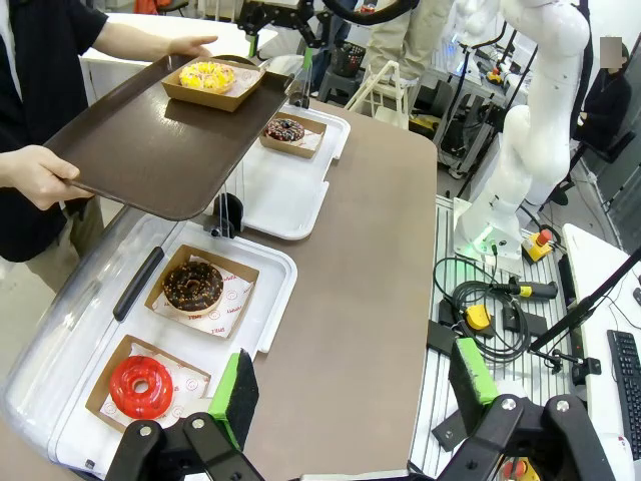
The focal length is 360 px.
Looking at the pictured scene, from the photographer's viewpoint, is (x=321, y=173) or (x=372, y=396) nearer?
(x=372, y=396)

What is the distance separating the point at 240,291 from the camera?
0.58 metres

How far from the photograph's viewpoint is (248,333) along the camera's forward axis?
1.756ft

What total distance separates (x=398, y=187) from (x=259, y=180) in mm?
321

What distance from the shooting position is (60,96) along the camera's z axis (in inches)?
20.28

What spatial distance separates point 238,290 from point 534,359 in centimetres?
73.4

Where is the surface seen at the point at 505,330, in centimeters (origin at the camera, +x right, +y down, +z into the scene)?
(46.4, 21.3, 81.2)

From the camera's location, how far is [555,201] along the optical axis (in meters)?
2.53

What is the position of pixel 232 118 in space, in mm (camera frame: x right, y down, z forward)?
(-135, -196, 531)

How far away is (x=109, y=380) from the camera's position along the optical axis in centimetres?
42.7

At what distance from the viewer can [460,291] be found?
2.809ft

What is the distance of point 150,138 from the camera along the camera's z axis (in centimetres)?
46.7

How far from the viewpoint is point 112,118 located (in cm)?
48.7

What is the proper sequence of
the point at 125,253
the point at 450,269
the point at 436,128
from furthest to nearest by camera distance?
the point at 436,128, the point at 450,269, the point at 125,253

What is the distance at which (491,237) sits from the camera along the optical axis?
920 mm

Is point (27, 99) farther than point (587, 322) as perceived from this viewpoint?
No

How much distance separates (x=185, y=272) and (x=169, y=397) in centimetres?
20.2

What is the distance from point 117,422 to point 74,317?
180 mm

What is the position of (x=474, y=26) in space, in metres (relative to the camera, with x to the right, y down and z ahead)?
(0.965, -1.363, 1.838)

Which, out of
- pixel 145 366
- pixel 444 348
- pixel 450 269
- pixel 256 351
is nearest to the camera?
pixel 145 366

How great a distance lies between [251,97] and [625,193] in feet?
10.87

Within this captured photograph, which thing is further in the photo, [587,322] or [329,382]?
[587,322]

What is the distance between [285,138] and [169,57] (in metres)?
0.32
